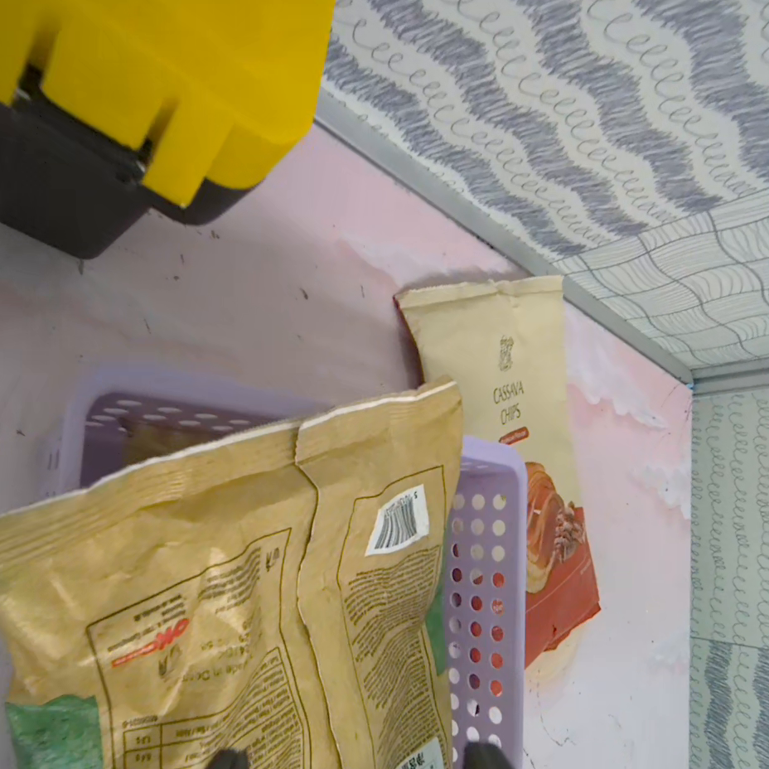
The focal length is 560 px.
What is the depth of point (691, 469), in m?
0.743
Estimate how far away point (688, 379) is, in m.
0.789
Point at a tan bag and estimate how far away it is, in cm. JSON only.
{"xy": [486, 327], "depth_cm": 42.8}
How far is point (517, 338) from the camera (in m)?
0.460
